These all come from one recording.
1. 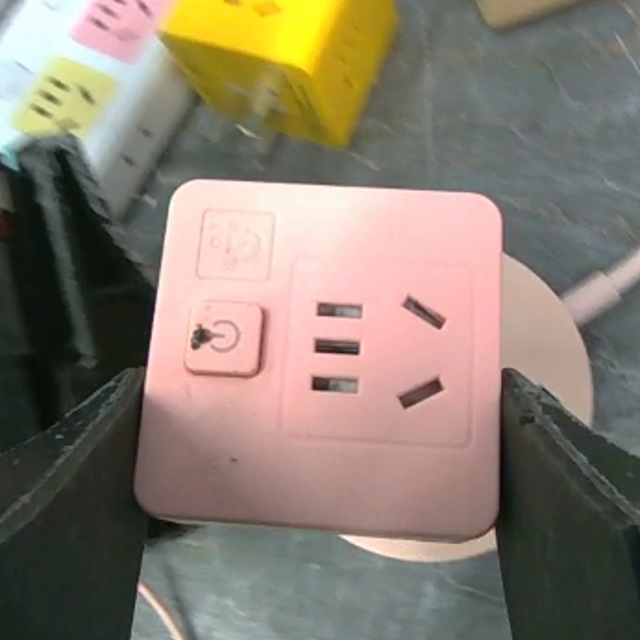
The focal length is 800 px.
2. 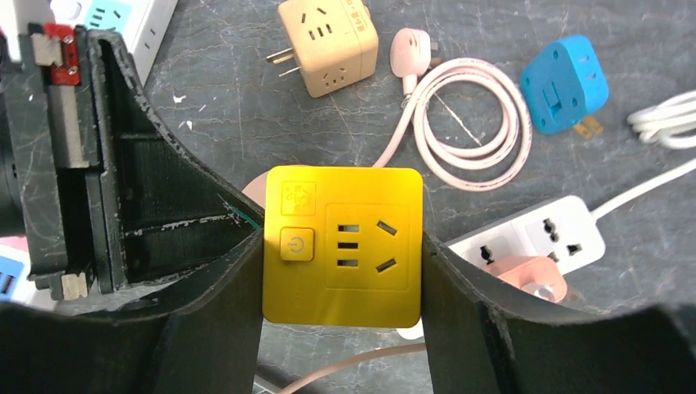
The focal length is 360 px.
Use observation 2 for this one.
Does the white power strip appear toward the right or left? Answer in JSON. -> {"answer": "right"}
